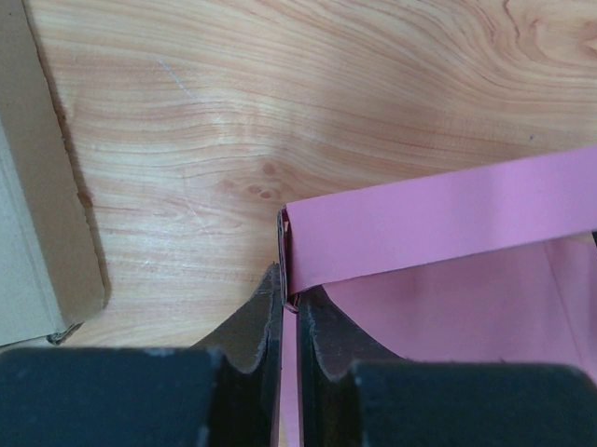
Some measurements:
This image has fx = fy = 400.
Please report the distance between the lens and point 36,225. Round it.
0.14 m
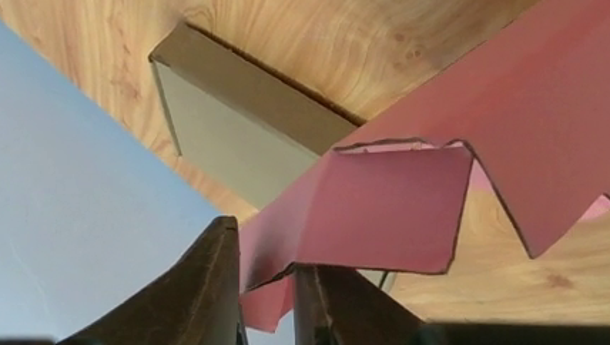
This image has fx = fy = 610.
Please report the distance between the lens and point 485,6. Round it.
0.25 m
